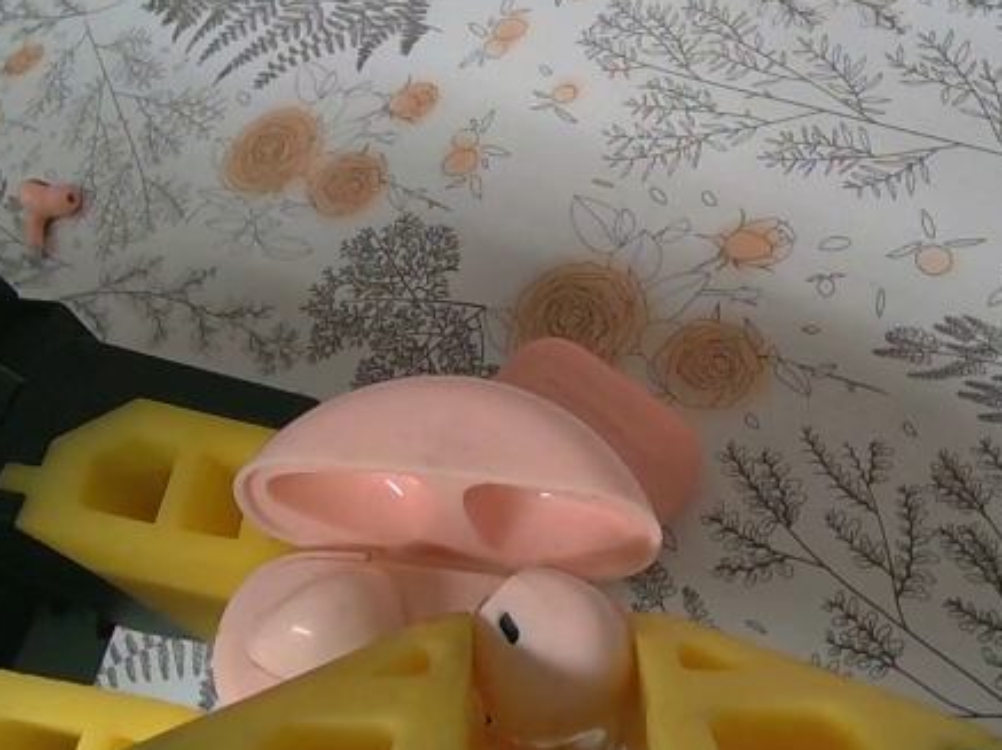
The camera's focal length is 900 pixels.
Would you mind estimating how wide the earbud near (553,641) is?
15 millimeters
